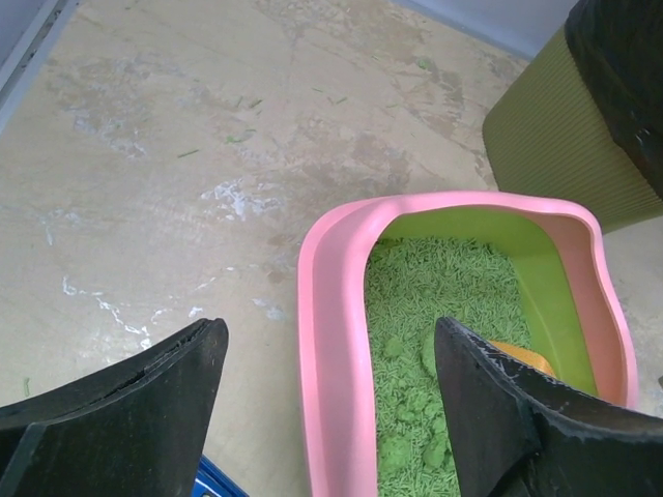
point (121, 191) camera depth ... 0.428 m.
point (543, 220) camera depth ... 0.386 m.
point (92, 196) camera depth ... 0.420 m.
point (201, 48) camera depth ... 0.495 m.
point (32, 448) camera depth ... 0.059 m.
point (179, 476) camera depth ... 0.108 m.
